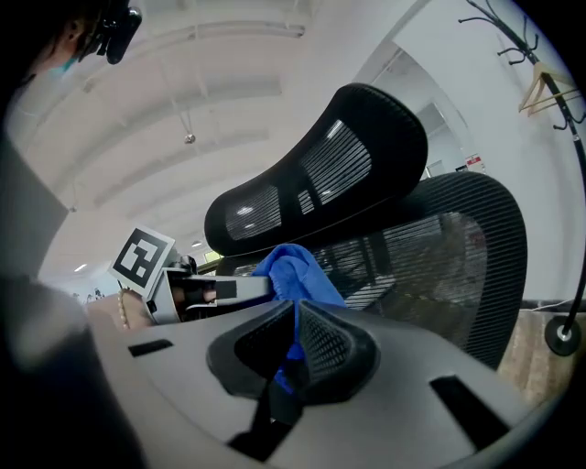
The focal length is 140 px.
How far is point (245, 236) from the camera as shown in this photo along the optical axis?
0.245 m

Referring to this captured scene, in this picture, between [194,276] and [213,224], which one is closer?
[194,276]

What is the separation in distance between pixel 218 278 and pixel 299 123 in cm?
253.4

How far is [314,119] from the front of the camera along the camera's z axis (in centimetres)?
156.4

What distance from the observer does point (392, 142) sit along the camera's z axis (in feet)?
0.278

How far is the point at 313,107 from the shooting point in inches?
57.61

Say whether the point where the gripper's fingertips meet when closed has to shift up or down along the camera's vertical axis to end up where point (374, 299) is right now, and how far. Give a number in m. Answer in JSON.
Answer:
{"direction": "down", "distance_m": 0.025}

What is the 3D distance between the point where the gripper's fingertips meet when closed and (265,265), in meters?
0.083

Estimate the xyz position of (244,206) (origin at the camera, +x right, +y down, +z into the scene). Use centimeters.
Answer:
(-9.9, -5.0, 24.9)

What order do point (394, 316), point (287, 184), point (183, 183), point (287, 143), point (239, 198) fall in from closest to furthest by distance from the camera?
point (394, 316) < point (287, 184) < point (239, 198) < point (287, 143) < point (183, 183)

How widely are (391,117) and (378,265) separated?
0.142 meters

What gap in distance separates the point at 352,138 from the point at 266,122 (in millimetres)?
3730

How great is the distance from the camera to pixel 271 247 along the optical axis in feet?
0.712

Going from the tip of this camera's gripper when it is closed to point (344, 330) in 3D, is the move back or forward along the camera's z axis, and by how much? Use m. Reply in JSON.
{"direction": "back", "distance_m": 0.047}

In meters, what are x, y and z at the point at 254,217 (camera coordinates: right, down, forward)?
(-0.075, -0.028, 0.237)

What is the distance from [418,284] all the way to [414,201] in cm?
8.9

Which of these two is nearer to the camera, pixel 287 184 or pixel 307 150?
pixel 307 150

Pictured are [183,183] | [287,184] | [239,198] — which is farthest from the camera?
[183,183]

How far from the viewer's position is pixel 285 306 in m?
0.091

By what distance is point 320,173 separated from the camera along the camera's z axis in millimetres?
161

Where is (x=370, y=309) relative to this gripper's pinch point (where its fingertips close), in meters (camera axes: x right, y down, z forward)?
(0.095, 0.038, 0.037)

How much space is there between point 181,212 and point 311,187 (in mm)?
6184

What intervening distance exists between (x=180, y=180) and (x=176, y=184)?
0.206m

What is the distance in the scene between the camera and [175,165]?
263.7cm

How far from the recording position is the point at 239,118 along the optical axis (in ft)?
7.711

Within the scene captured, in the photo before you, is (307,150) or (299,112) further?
(299,112)

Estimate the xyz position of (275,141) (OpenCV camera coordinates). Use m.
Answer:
(-0.543, -2.293, 3.078)
